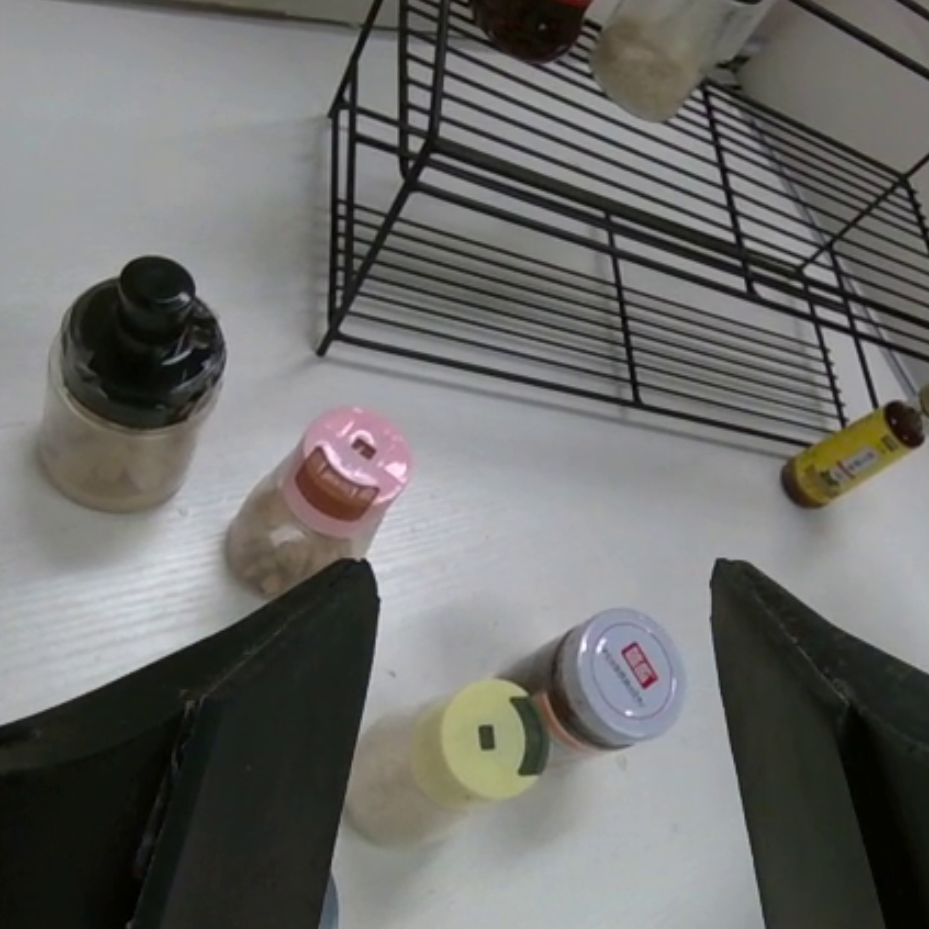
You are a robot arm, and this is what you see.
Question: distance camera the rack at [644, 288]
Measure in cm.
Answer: about 68 cm

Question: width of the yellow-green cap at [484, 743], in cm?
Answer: about 5 cm

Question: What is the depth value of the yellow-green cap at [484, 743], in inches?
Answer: about 13 in

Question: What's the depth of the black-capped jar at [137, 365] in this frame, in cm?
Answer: about 32 cm

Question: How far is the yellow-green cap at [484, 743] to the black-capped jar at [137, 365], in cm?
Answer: about 20 cm

